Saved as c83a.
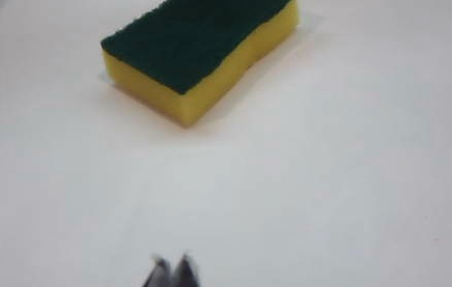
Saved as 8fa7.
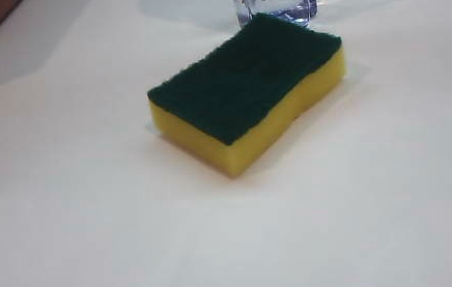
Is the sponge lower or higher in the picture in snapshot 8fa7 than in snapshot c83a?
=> lower
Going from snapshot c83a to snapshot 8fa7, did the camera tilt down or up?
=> up
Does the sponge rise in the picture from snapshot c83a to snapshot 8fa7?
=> no
